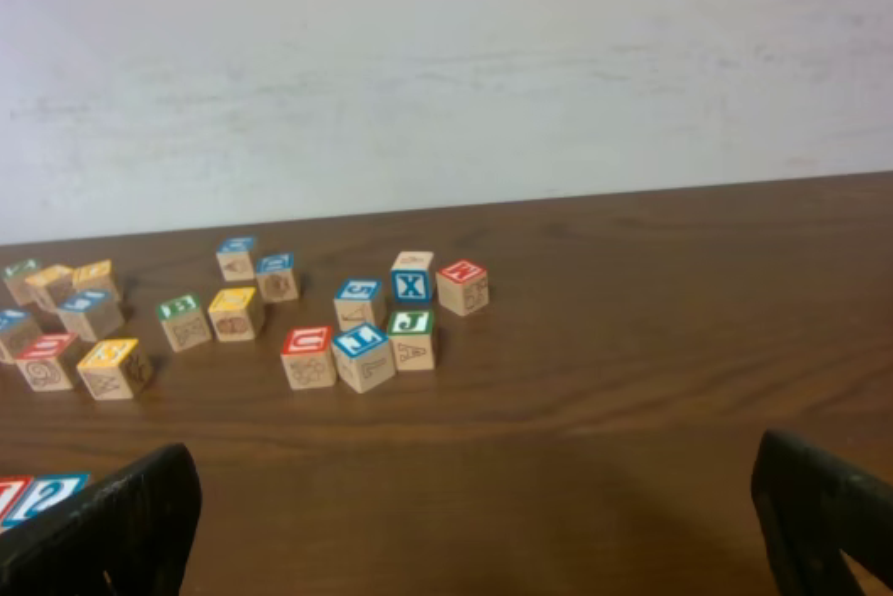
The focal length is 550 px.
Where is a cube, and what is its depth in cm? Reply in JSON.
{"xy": [362, 345], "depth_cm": 35.6}
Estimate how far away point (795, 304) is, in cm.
41.2
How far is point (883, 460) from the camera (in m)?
0.29
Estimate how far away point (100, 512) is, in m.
0.07
